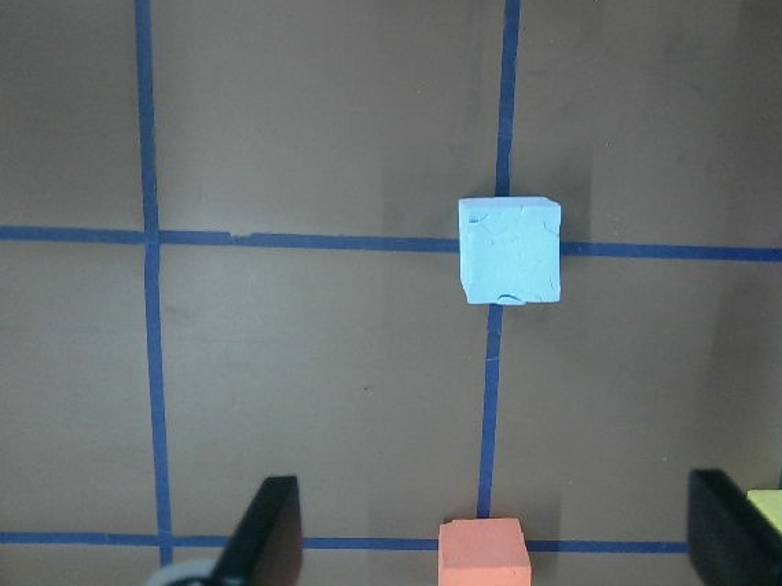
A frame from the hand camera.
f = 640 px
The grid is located 36.4 centimeters from the end effector's fingertips.
